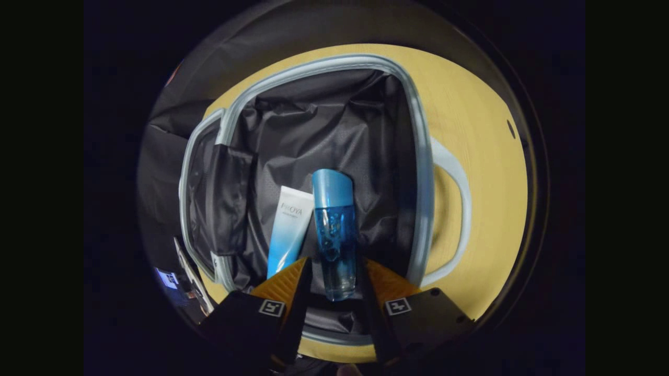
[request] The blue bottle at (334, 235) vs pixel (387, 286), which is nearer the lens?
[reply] pixel (387, 286)
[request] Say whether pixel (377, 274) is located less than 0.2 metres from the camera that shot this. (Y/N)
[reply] Y
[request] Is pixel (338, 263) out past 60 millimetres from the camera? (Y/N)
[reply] Y
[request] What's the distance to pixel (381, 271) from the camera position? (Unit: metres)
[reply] 0.106 metres
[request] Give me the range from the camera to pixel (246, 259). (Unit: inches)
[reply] 7.7 inches
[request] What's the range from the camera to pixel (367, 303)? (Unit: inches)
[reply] 2.8 inches
